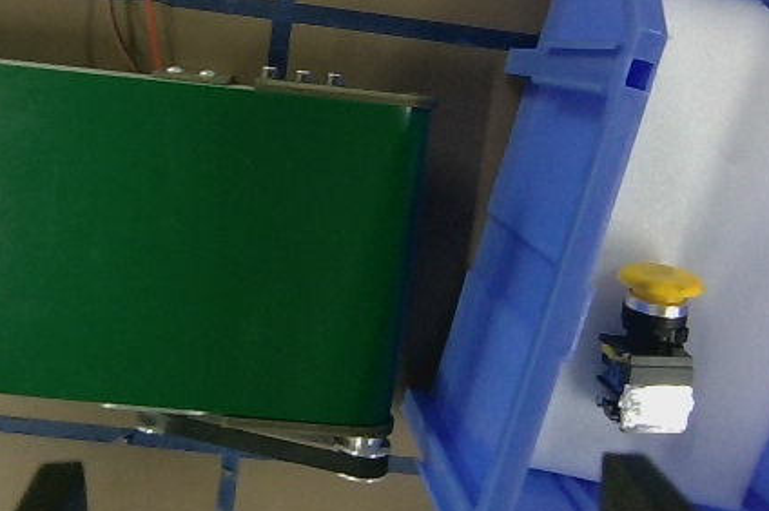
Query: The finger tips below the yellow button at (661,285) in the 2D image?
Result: yes
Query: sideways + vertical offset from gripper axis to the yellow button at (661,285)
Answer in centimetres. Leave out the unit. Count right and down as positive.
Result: 17.0, 2.3
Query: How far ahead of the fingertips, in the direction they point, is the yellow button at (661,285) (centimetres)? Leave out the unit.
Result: 23.9
